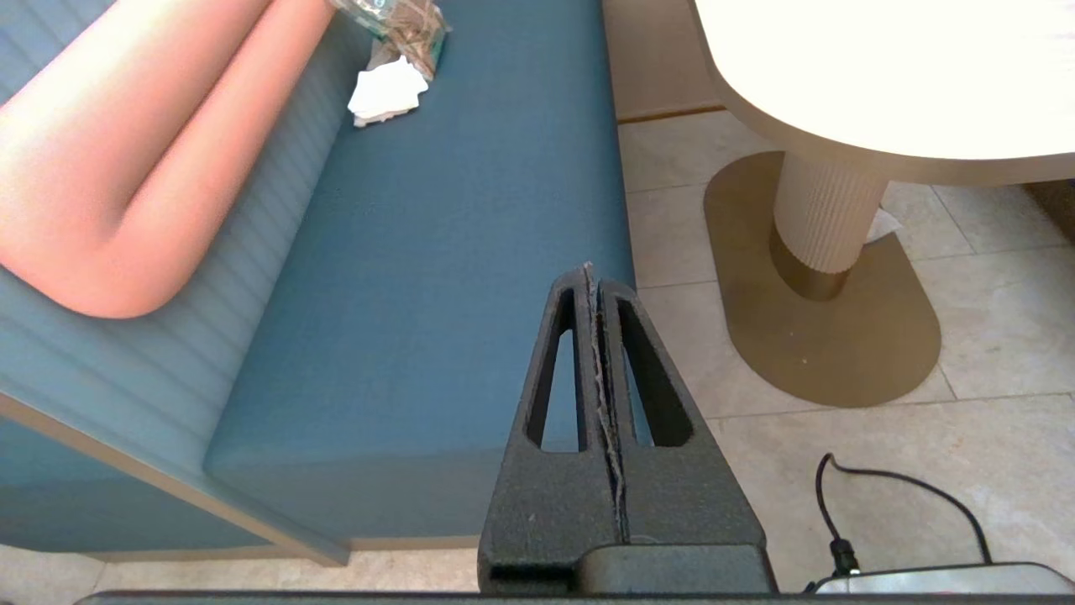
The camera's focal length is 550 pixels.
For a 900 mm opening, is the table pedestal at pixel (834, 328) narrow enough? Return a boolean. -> True
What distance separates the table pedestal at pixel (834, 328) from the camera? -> About 1077 mm.
